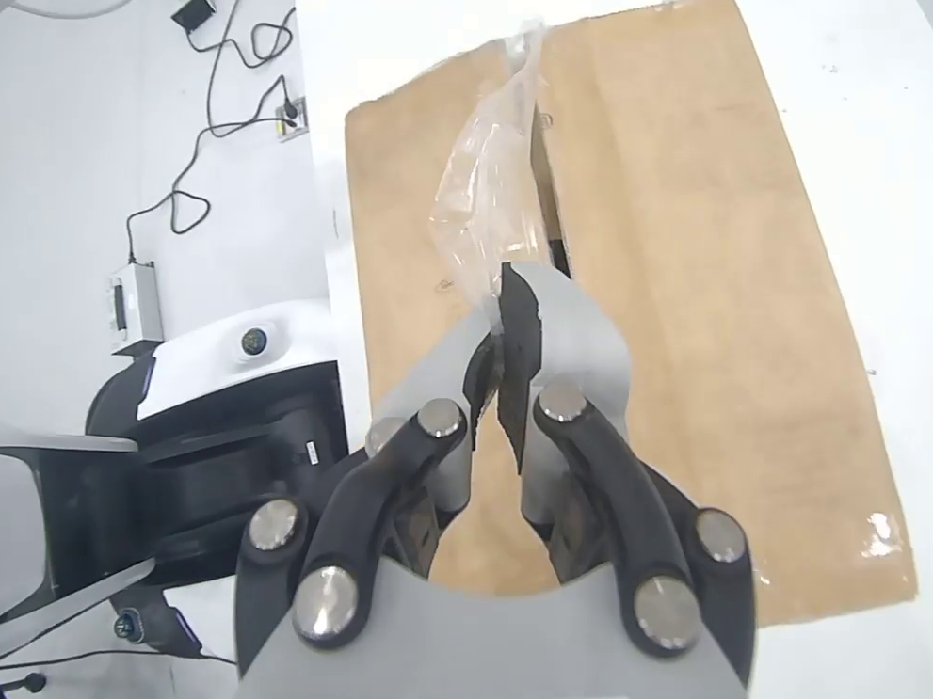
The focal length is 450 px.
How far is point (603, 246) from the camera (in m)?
0.233
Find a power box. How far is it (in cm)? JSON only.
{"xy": [131, 297], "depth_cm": 123.6}
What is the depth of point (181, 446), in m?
0.766
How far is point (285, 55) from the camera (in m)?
1.317
